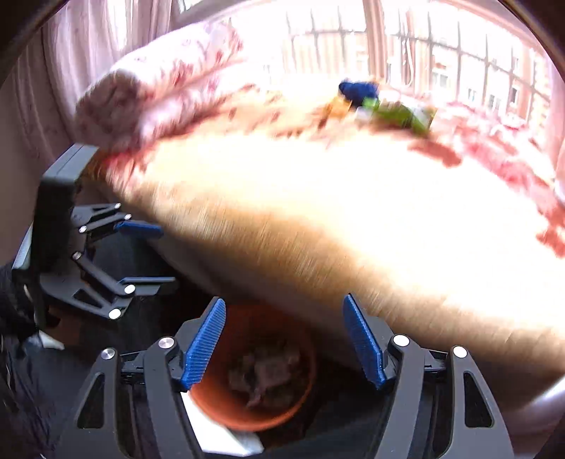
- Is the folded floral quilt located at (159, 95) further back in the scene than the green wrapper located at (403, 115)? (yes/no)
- yes
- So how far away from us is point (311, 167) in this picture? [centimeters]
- approximately 21.7 cm
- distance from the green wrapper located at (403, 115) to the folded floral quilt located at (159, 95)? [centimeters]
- approximately 54.7 cm
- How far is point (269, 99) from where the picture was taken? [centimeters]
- approximately 50.3 cm
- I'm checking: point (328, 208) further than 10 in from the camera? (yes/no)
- no
